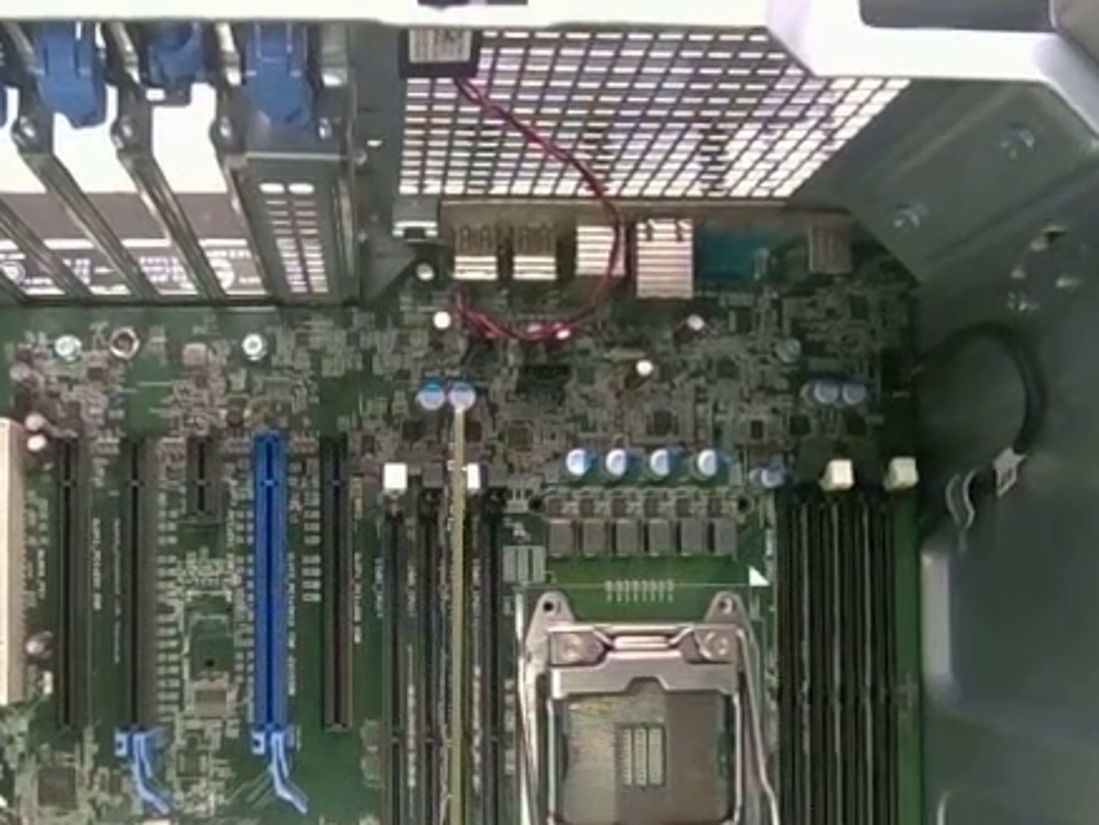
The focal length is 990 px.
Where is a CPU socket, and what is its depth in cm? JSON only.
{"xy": [650, 796], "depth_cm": 30.9}
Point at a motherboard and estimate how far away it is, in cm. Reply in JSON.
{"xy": [325, 612], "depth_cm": 30.9}
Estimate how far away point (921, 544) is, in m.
0.32
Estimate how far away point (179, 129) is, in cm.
20.6
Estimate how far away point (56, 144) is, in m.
0.20
